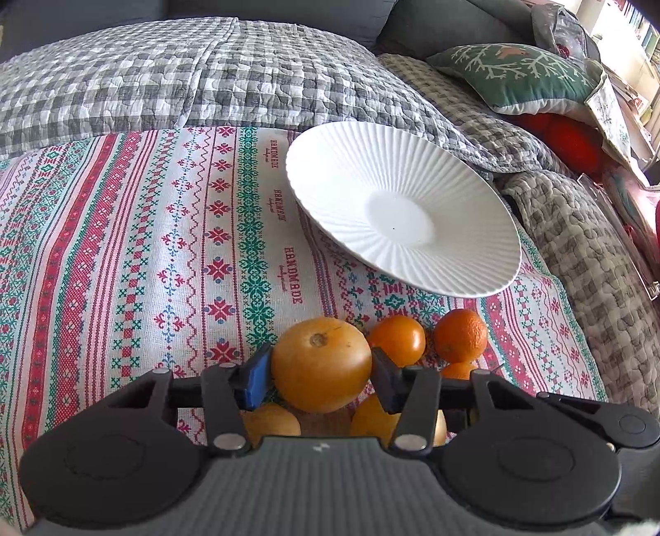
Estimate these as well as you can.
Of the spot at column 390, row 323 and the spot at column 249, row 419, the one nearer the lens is the spot at column 249, row 419.
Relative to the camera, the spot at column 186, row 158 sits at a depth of 241 mm.
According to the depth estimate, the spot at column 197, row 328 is 167 mm from the camera.
